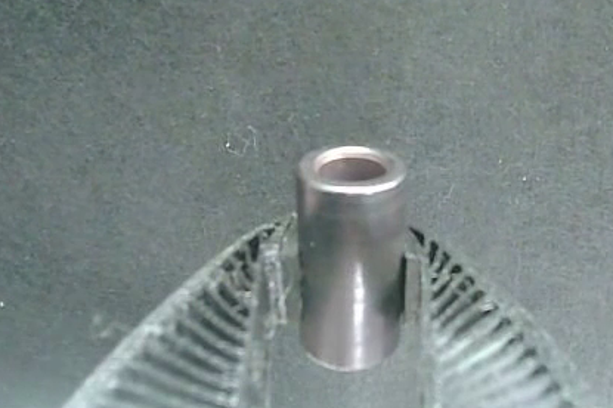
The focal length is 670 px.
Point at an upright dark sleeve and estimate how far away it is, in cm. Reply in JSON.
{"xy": [352, 198], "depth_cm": 10.8}
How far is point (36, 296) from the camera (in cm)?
21.7
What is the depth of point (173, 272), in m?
0.223
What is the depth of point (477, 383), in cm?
8.8
